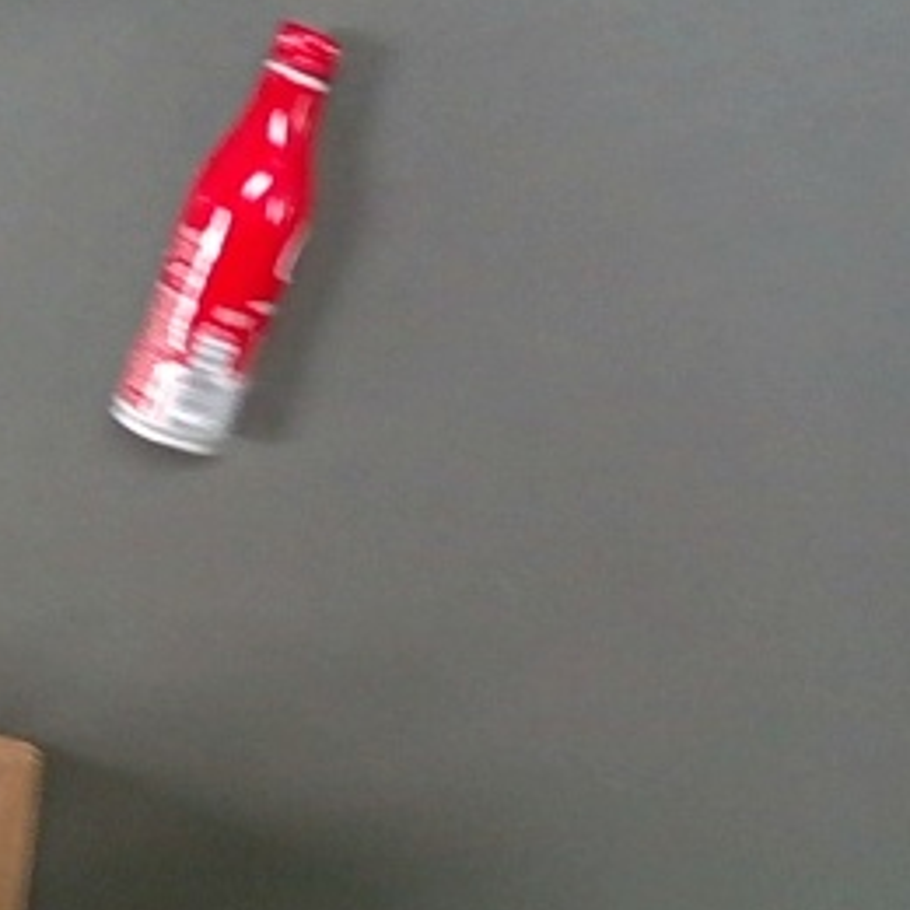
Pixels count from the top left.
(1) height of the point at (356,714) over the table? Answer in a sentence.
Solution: Its height is 0.000m.
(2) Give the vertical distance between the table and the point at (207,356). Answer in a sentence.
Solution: It's 0.036m up.
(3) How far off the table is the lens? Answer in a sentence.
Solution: The camera is at 0.615m.
